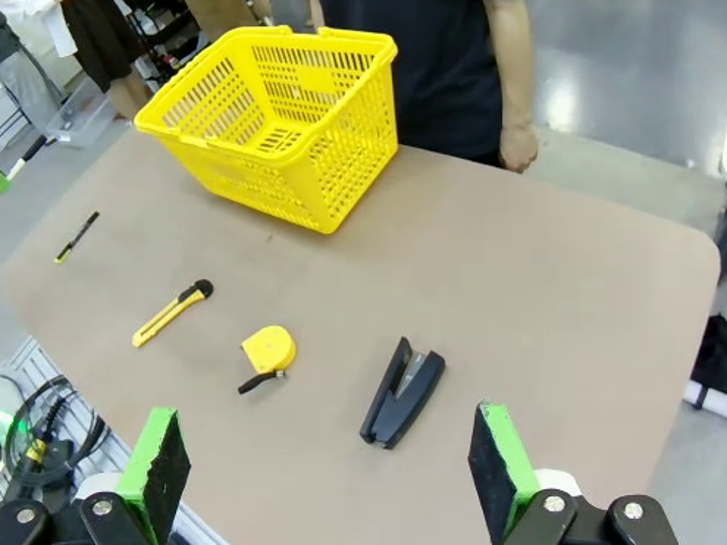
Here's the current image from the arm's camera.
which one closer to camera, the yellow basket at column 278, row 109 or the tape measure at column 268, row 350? The tape measure
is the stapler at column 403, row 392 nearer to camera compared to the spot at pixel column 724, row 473 Yes
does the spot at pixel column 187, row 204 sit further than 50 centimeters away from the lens Yes
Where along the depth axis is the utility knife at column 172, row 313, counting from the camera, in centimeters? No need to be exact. 73 centimeters
